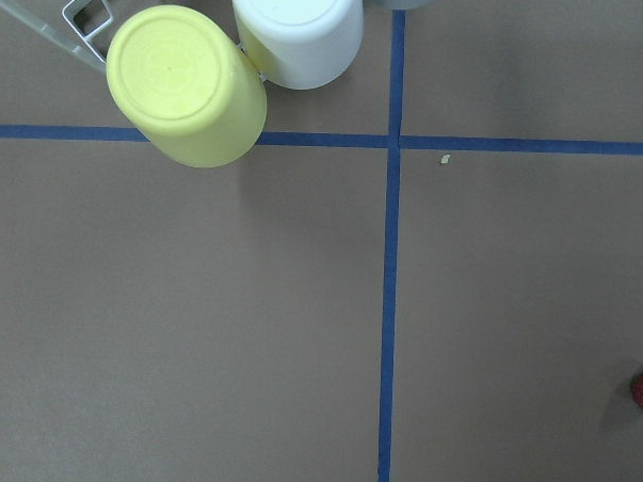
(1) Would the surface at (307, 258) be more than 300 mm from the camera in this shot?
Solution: Yes.
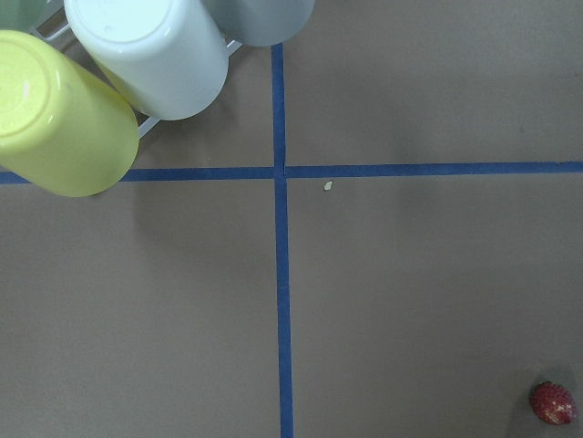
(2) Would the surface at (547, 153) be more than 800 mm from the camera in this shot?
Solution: No.
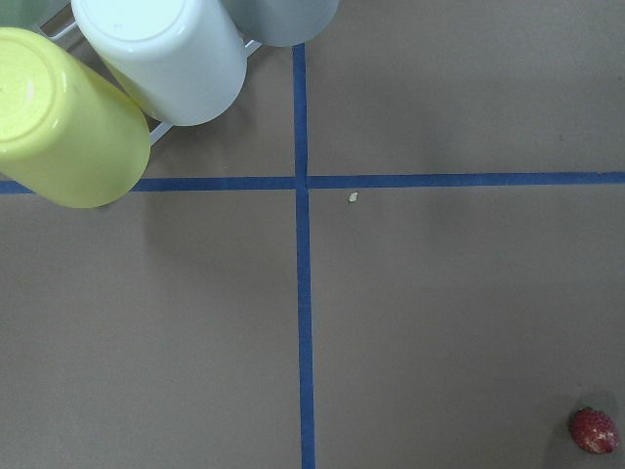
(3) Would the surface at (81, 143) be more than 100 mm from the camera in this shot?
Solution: Yes.
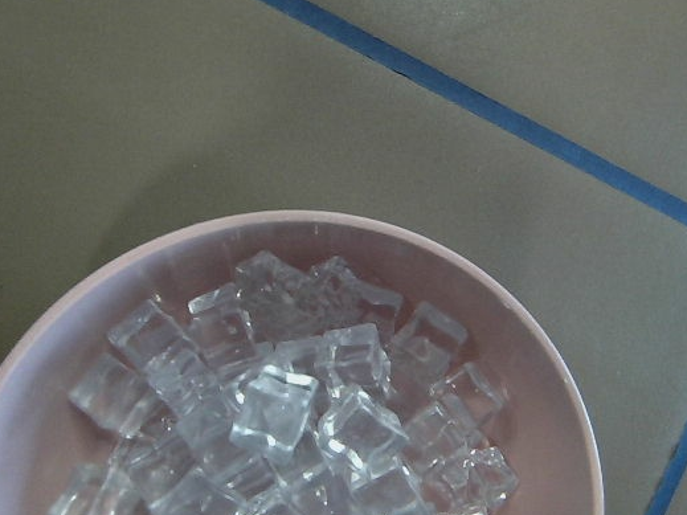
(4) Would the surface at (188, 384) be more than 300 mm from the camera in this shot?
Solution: No.
